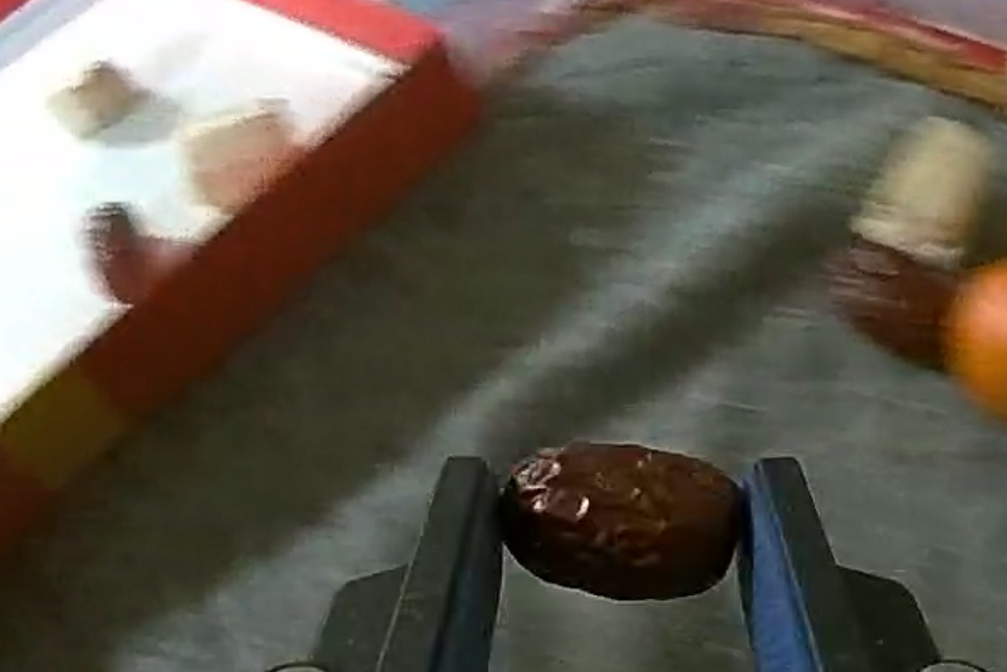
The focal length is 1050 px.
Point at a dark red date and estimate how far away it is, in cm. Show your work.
Pixel: (618, 518)
Edges: (605, 597), (634, 444)
Span in pixels = sqrt((634 - 605)**2 + (597 - 444)**2) = 156 px
Real span ~ 1.8 cm
Distance = focal length * real span / span in pixels = 1050 * 1.8 / 156 = 12.1 cm
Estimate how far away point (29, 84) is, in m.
0.35
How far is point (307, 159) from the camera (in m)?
0.24
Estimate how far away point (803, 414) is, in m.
0.20
